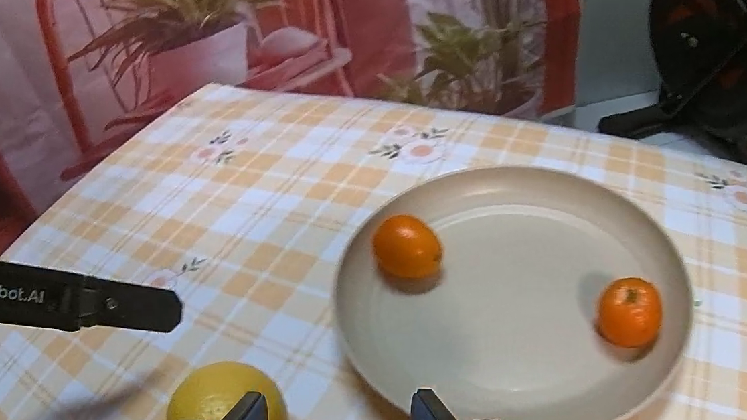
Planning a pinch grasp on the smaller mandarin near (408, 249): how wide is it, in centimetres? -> 4.0
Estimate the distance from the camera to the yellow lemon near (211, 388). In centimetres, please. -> 20.6
